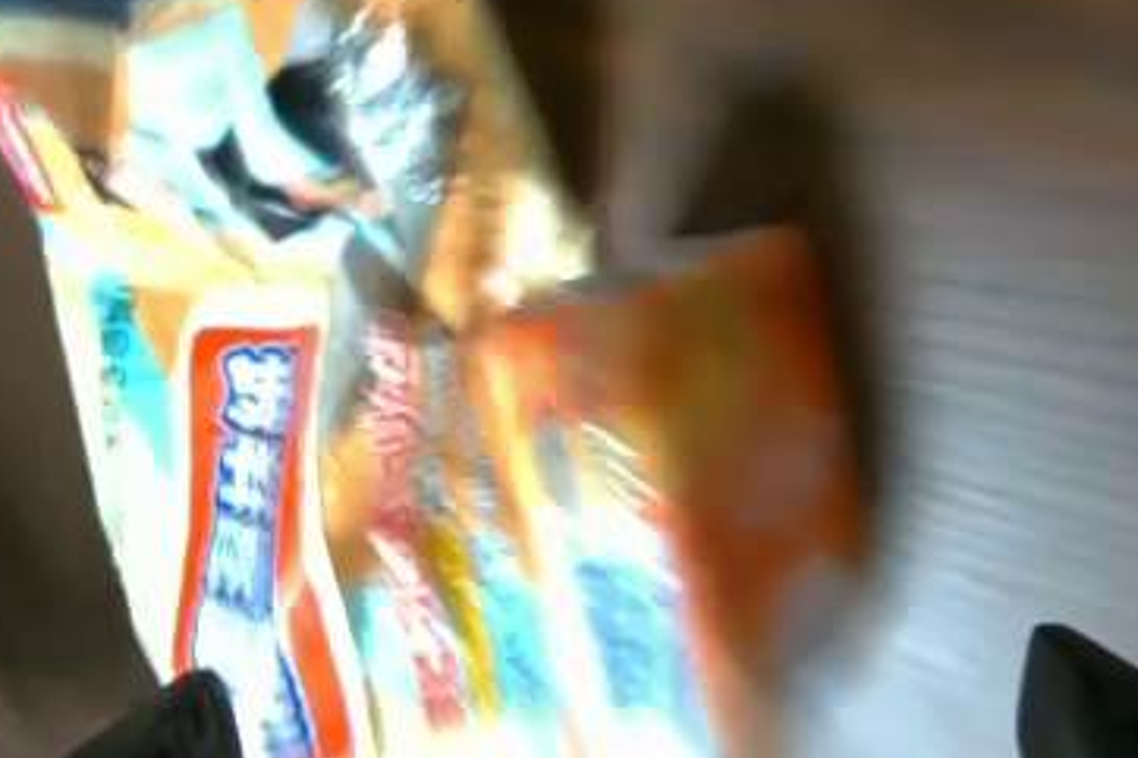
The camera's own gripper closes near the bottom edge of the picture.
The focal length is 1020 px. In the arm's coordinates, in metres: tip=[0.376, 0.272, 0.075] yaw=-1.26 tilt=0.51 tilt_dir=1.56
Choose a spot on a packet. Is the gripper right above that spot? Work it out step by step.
Packet: at (658, 385)
Where the gripper would land: (734, 579)
Gap right in the image ≈ -0.009 m
Gap up in the image ≈ 0.025 m
Image right, in the arm's axes = (cos(yaw), sin(yaw)) = (cos(-1.26), sin(-1.26)) = (0.306, -0.952)
Image up, in the arm's axes = (-sin(yaw), cos(yaw)) = (0.952, 0.306)
Move = gap right * image right + gap up * image up = -0.009 * (0.306, -0.952) + 0.025 * (0.952, 0.306) = (0.021, 0.016) m
New position = tip + move = (0.376, 0.272) + (0.021, 0.016) = (0.397, 0.288) m
Distance to move = sqrt(0.021^2 + 0.016^2) = 0.026 m
Lined up (within 0.02 m)? 0.026 >= 0.02, so no
